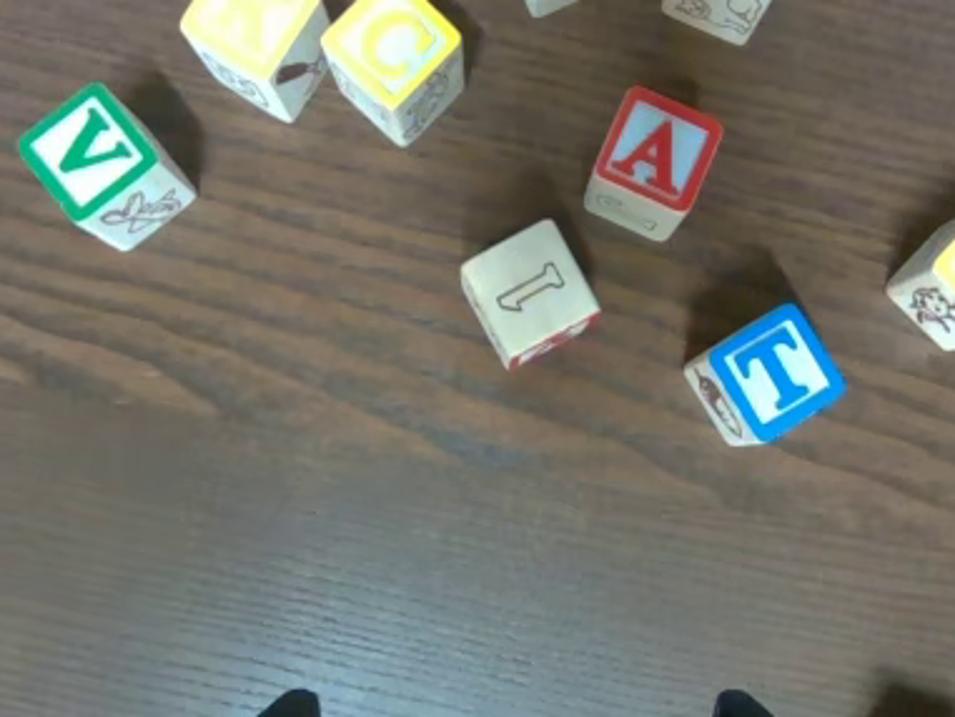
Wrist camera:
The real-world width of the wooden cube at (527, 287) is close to 31 mm.
